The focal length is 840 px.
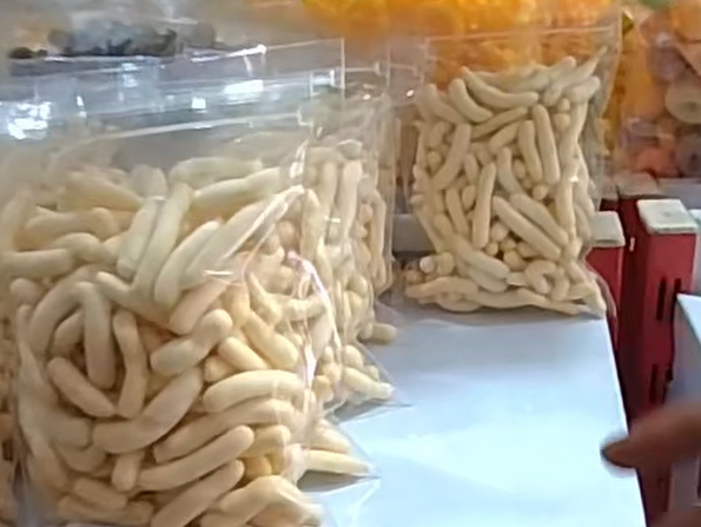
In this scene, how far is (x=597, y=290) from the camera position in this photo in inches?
19.31

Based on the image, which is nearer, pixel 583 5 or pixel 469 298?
pixel 469 298

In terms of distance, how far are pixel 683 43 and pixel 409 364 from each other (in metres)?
0.30

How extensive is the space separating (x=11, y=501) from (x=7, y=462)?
0.02 m

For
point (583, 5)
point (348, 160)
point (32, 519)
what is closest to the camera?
point (32, 519)

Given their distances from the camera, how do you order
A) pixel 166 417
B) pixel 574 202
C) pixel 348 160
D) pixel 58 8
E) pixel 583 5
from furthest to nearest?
pixel 583 5, pixel 58 8, pixel 574 202, pixel 348 160, pixel 166 417

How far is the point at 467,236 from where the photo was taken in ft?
1.60

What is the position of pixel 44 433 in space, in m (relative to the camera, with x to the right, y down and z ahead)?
(-0.111, 0.062, 0.306)

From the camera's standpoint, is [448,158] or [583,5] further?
[583,5]

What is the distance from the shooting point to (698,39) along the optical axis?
55.1 cm

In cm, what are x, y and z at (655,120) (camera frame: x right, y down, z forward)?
(23.0, -10.7, 62.8)

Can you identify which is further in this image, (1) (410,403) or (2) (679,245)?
(2) (679,245)

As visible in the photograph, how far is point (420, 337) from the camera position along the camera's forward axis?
0.48 m

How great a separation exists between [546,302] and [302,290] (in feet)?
0.65

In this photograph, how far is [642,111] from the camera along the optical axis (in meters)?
0.63

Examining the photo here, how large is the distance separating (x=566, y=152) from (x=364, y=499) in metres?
0.24

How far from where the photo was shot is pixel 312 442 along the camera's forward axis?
0.35 meters

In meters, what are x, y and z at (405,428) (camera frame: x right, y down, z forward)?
(0.026, 0.078, 0.395)

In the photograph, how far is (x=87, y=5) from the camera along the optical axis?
55.2 centimetres

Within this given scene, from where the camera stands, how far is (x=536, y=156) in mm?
480

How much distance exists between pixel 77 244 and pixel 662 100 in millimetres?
452

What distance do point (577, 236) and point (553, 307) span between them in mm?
45

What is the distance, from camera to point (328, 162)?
1.307 feet
